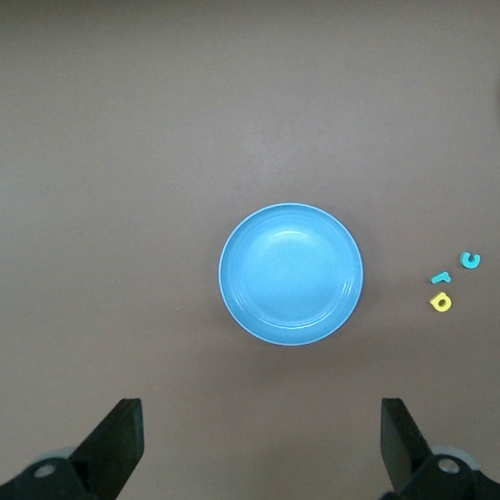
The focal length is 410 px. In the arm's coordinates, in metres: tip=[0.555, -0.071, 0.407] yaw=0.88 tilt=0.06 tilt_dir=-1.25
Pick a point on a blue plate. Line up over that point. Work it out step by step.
Blue plate: pixel (291, 275)
Spot straight below the gripper: (290, 258)
Offset right in the picture ≈ 0.000 m
Offset up in the picture ≈ -0.023 m
Picture right, in the arm's axes = (cos(yaw), sin(yaw)) = (cos(0.88), sin(0.88)) = (0.637, 0.771)
Picture up, in the arm's axes = (-sin(yaw), cos(yaw)) = (-0.771, 0.637)
Move = offset right × picture right + offset up × picture up = 0.000 × (0.637, 0.771) + (-0.023) × (-0.771, 0.637) = (0.018, -0.015) m
New position = tip + move = (0.555, -0.071) + (0.018, -0.015) = (0.573, -0.086) m
Length of the move = √(0.018² + (-0.015)²) = 0.023 m
Lined up before the move (within 0.02 m)? 0.023 ≥ 0.02, so no
